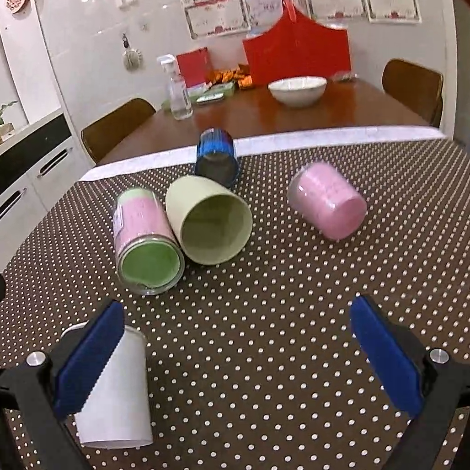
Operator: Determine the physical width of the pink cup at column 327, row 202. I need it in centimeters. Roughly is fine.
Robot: Approximately 6 cm.
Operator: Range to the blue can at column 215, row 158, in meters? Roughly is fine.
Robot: Maybe 0.40 m.
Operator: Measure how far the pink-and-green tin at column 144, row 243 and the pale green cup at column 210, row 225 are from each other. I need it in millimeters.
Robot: I get 103 mm.
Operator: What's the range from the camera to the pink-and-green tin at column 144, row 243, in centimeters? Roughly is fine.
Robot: 25 cm.
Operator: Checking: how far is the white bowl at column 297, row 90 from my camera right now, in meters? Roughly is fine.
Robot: 0.68 m or so.
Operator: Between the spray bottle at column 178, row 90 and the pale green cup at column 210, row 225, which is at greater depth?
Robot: It's the spray bottle.
